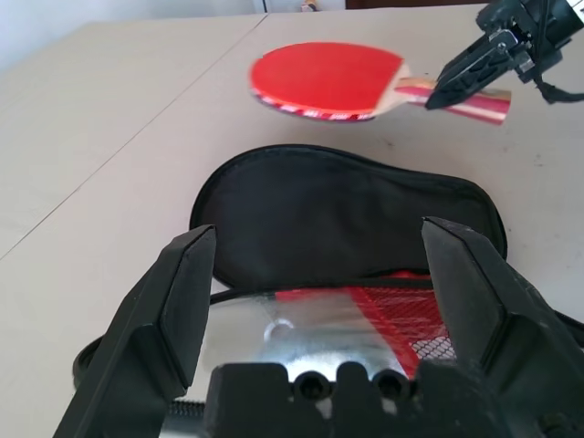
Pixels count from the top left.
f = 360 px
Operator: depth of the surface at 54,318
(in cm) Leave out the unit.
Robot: 31.9
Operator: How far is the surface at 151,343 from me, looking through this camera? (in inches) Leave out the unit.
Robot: 3.0
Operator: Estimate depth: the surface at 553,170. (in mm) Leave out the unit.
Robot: 353
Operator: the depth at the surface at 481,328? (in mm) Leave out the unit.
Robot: 81
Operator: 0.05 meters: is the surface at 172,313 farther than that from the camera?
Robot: yep
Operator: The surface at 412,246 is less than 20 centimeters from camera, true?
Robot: nope
